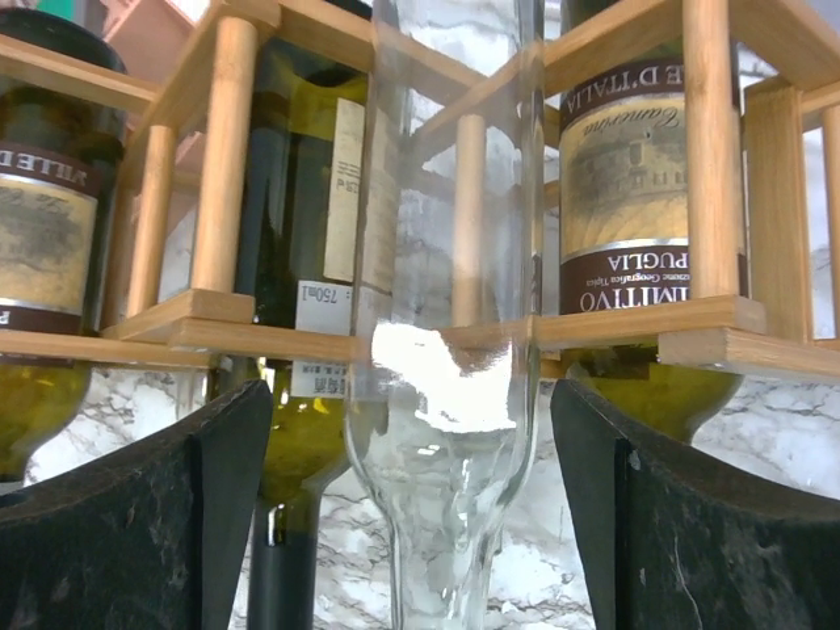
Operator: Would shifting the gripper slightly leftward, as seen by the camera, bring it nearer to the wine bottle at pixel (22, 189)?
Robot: Yes
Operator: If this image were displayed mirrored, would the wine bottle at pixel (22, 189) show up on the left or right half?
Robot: Right
